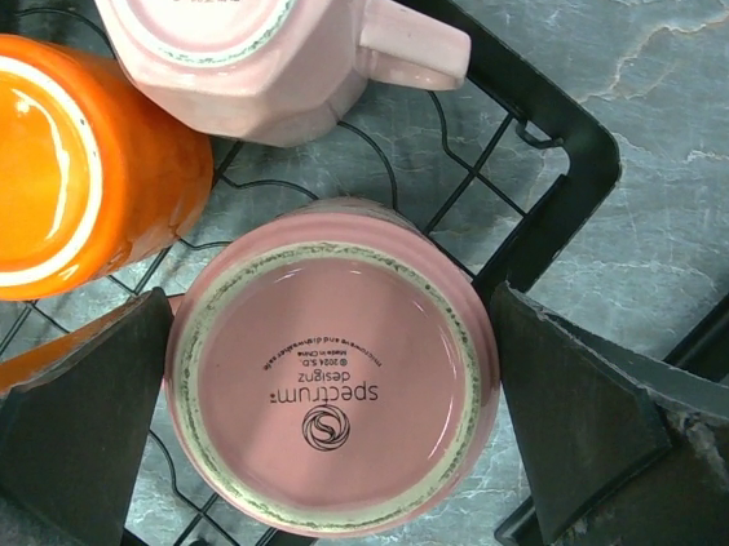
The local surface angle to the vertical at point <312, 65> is 18°.
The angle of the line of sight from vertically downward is 11°.
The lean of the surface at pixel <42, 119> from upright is 75°.
